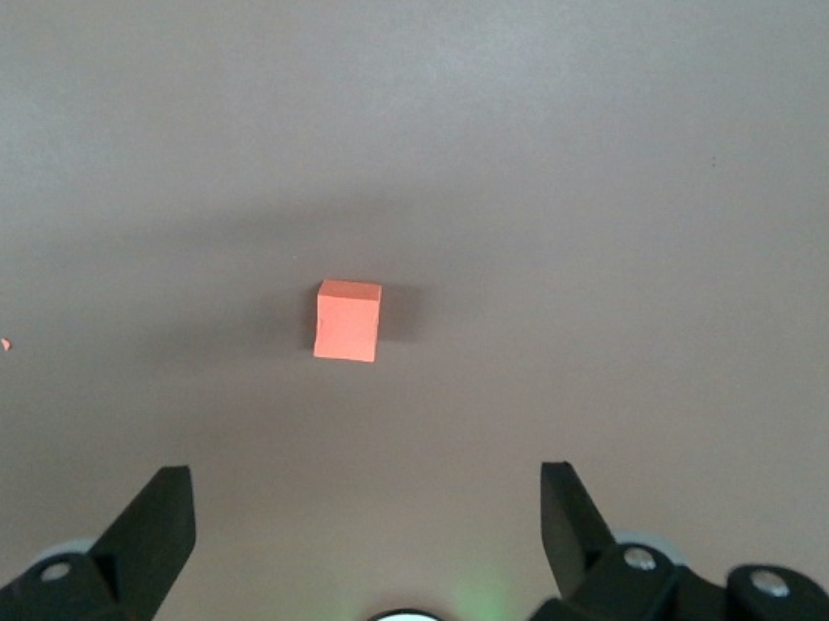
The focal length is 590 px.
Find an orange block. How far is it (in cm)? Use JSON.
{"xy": [347, 330], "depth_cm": 57.1}
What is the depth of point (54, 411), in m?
0.649
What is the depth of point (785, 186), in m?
0.592
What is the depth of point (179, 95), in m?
0.573
